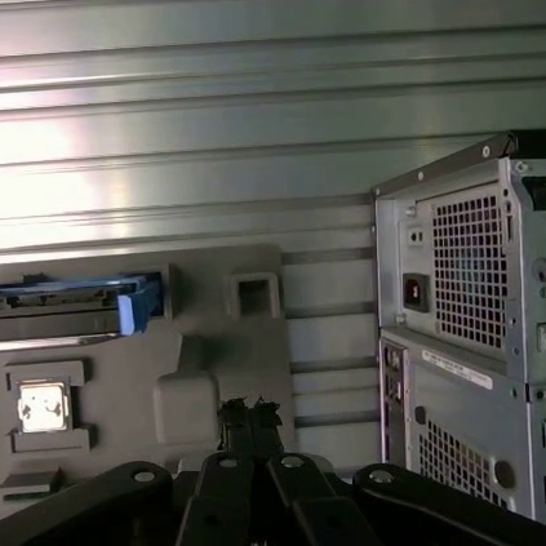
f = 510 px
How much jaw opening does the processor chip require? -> Around 0.034 m.
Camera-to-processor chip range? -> Around 0.349 m.
